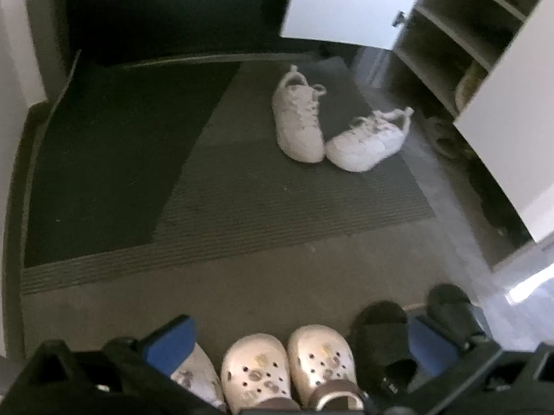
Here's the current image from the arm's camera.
Would a 30 centimeters slot accommodate the white shoe at (374,138) widthwise? Reply YES or NO.

YES

